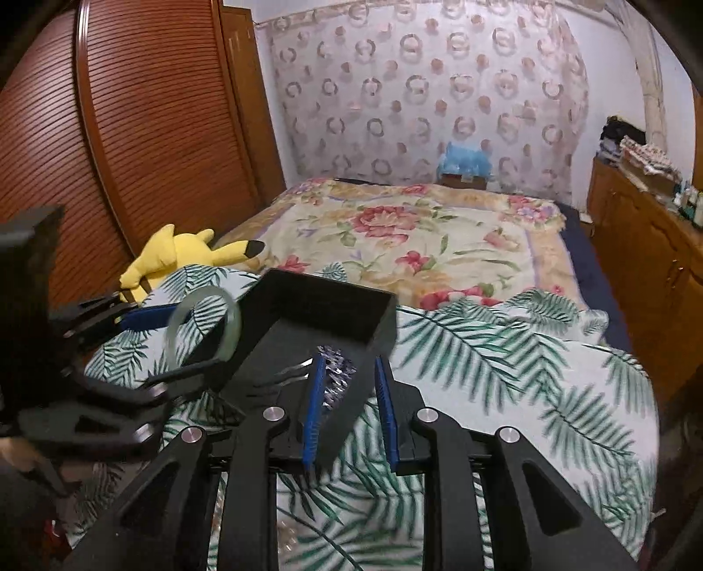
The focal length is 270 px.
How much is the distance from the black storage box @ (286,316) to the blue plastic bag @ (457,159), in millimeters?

1825

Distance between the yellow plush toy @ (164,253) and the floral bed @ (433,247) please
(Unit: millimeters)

809

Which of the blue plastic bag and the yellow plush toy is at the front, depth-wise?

yellow plush toy

